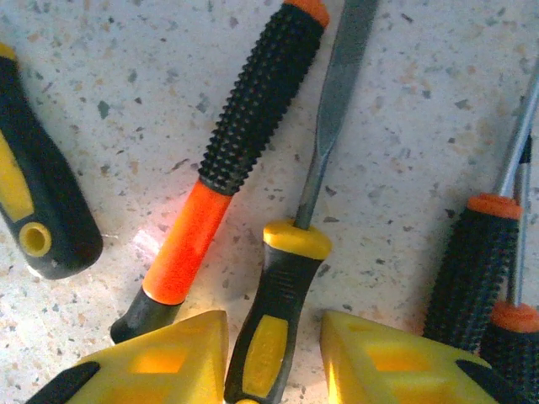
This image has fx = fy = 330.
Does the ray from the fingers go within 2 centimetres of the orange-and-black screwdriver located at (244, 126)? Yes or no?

no

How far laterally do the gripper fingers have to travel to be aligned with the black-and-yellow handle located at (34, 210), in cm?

5.7 left

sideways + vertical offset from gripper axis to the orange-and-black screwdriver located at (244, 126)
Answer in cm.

0.7 left, 5.5 up

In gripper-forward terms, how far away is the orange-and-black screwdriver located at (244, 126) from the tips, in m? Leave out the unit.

0.006

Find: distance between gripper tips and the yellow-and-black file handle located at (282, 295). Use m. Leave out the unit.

0.016

